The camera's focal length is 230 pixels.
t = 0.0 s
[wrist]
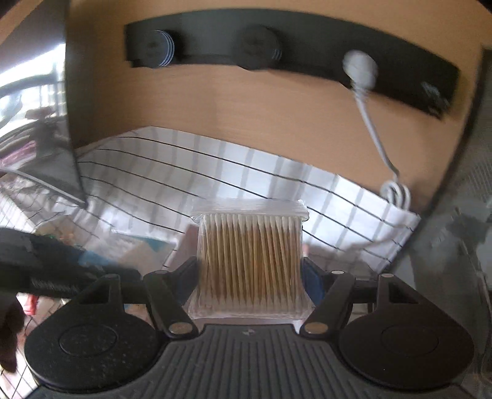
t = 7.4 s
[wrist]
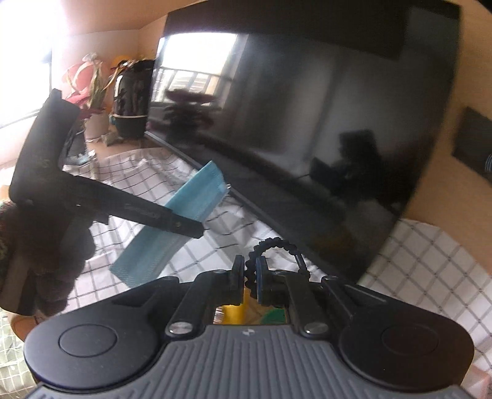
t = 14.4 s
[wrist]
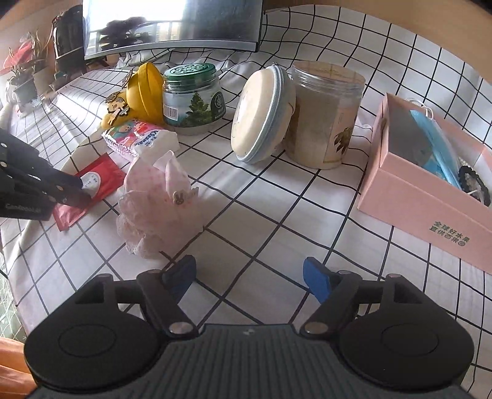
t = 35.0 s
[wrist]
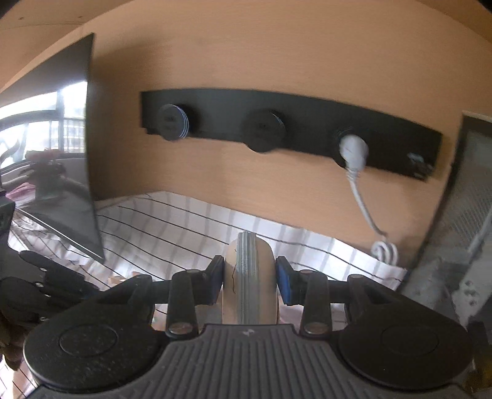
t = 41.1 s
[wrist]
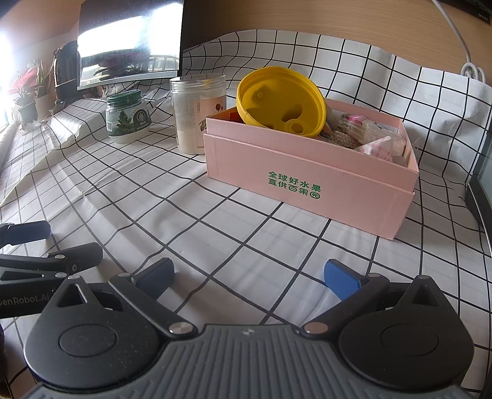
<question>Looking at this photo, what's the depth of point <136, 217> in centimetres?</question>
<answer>Approximately 19.4 centimetres</answer>
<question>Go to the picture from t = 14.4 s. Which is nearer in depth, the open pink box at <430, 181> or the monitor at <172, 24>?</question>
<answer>The open pink box</answer>
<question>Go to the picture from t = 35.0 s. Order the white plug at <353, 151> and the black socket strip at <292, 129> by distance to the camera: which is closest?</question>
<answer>The white plug</answer>
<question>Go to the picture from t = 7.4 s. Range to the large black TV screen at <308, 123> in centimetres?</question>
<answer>Approximately 28.6 centimetres</answer>
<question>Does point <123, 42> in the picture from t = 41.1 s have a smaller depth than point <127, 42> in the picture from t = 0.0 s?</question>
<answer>No</answer>
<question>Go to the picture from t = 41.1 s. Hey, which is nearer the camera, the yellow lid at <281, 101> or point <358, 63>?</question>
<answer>The yellow lid at <281, 101></answer>
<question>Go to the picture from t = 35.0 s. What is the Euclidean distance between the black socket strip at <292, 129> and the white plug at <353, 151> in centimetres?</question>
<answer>Approximately 9.7 centimetres</answer>
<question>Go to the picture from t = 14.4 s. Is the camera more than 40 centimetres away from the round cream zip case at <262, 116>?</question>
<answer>No</answer>
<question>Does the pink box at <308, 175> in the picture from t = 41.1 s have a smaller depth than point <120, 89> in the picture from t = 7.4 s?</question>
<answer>Yes</answer>
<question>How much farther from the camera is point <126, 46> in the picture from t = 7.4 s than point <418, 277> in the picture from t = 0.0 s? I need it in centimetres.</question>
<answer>82.7 centimetres</answer>
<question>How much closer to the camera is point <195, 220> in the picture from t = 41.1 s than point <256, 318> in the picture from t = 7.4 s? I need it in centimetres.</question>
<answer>6.6 centimetres</answer>
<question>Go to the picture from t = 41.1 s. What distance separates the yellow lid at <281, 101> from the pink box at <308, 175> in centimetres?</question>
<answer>Approximately 9.2 centimetres</answer>
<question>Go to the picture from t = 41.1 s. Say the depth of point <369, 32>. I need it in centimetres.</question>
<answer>Approximately 25.9 centimetres</answer>
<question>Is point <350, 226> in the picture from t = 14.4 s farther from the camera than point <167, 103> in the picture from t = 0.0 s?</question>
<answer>No</answer>
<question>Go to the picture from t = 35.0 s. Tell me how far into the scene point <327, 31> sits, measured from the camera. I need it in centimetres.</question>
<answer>Approximately 24.1 centimetres</answer>
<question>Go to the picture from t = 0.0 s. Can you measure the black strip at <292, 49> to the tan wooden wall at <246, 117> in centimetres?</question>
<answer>Approximately 12.5 centimetres</answer>
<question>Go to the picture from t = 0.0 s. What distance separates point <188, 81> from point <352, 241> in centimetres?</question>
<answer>Approximately 36.1 centimetres</answer>
